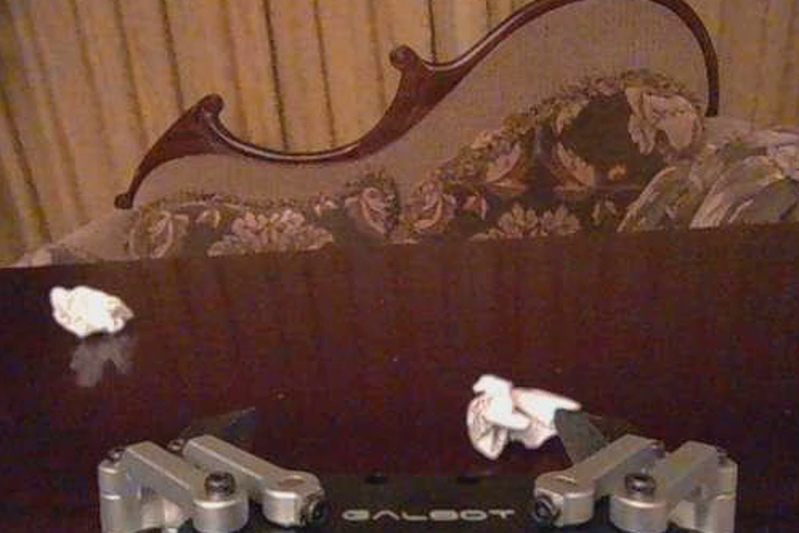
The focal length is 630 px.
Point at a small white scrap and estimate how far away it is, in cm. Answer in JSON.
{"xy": [85, 310], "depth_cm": 48.1}
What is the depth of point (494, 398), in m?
0.296
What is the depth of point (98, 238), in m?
1.646
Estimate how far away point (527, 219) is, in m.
1.446
